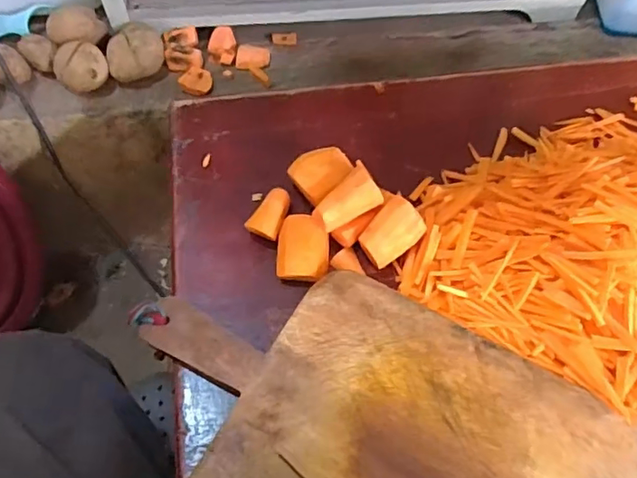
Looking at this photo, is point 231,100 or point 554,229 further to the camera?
point 231,100

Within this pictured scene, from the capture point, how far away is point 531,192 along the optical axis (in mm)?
435

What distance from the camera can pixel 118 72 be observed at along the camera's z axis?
2.155 ft

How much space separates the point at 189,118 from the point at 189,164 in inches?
2.07

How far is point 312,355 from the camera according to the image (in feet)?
1.34

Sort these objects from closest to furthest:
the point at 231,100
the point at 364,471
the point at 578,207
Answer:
the point at 364,471, the point at 578,207, the point at 231,100

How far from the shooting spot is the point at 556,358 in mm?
413

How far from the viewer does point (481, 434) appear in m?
0.39

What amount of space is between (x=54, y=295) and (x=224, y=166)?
1.675 feet

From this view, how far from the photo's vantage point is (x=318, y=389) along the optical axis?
0.40 meters

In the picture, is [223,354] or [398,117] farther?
[398,117]

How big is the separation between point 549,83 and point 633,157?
0.16 metres

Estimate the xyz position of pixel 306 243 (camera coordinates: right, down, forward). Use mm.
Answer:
(-11, 4, 459)

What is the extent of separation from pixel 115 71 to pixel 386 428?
52.6 cm

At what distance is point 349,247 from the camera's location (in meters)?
0.47

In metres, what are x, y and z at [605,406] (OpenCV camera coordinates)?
(0.207, 0.120, 0.394)

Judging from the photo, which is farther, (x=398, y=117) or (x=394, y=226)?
(x=398, y=117)

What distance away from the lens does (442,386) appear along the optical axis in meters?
0.40

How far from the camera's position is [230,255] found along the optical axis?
48.2cm

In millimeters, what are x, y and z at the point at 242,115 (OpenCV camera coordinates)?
(-79, -127, 556)

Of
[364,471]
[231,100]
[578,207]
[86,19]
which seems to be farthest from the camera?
[86,19]

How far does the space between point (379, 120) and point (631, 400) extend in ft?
1.12

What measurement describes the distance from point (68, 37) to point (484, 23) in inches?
21.93
